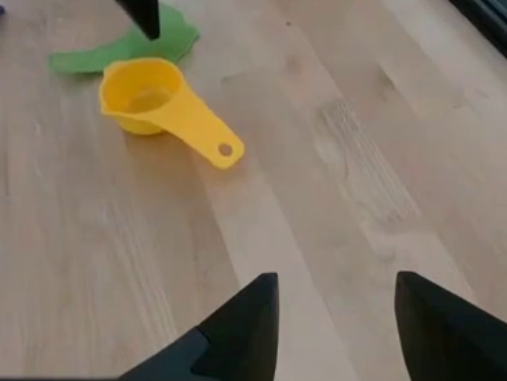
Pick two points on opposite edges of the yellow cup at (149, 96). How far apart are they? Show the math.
Physical span ≈ 10.5 cm
Opposite edges: (103, 78), (229, 129)
Span in the image = √((229 - 103)² + (129 - 78)²) = 136 px
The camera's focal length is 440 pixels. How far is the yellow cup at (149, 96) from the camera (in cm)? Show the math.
Depth = focal length · physical span / span in the image = 440 · 10.5 / 136 = 34.0 cm
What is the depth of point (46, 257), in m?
0.302
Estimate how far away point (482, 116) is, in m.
0.363
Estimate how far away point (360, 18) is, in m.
0.434
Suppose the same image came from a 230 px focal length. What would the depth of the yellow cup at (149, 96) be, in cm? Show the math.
Depth = focal length · physical span / span in the image = 230 · 10.5 / 136 = 17.8 cm
